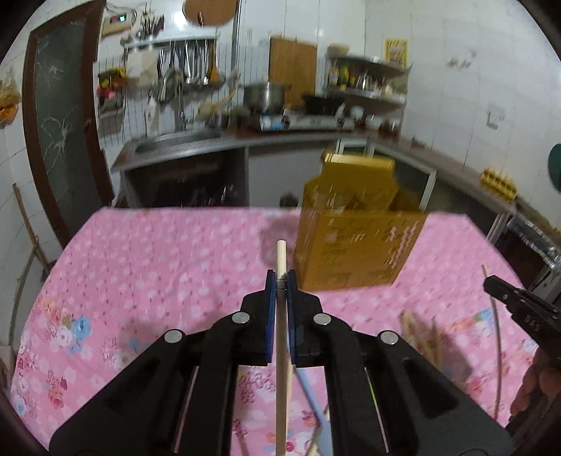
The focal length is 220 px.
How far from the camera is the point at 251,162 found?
1047mm

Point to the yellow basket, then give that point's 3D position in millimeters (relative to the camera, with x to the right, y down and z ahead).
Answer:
(357, 246), at (90, 26, 240)

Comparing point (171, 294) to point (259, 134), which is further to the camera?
point (259, 134)

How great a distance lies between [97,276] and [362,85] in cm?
191.2

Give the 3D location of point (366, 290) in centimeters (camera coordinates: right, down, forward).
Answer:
(12.6, 9.7, 28.8)

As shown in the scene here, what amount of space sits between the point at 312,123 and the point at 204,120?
2.248ft

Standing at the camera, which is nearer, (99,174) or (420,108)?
(99,174)

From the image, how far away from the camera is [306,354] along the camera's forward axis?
0.06 m

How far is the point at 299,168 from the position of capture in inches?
49.70

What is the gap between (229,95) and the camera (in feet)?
4.09

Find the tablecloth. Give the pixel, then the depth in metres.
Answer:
[157, 267], 0.290 metres

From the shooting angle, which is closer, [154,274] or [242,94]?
[154,274]

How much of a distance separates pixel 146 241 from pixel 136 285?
101mm

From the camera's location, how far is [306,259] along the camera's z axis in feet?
0.85

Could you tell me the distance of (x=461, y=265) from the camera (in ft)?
1.07

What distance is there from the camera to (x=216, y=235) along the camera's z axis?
36.3 centimetres

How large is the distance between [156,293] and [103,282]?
0.10 meters

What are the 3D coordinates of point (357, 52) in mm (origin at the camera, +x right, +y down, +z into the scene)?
(753, -1658, 1516)

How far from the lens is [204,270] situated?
11.69 inches

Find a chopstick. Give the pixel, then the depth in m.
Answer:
(281,259), 0.131 m
